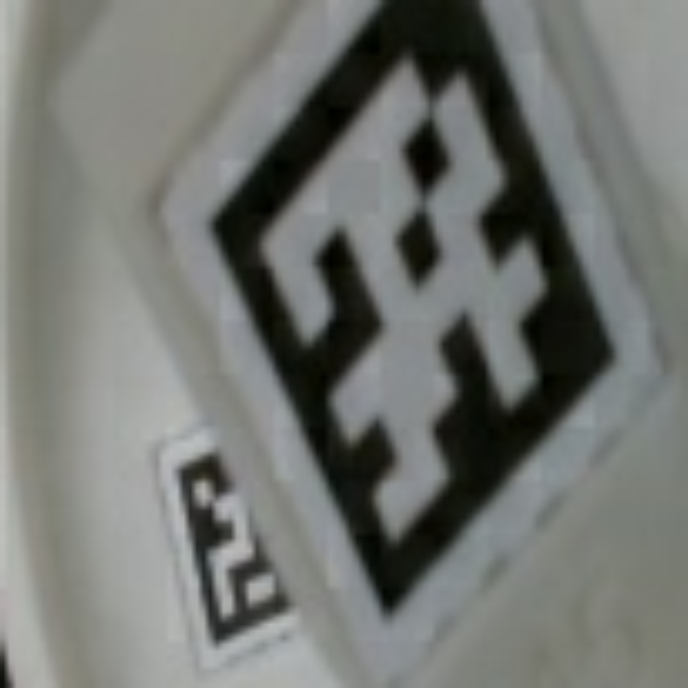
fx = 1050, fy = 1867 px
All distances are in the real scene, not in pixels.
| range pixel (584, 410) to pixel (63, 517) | 13.1 centimetres. |
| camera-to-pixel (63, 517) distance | 17.9 centimetres. |
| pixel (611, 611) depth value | 7.1 centimetres. |
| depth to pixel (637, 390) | 6.3 centimetres. |
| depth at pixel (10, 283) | 16.7 centimetres. |
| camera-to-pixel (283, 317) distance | 6.5 centimetres. |
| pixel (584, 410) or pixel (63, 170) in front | Pixel (584, 410). |
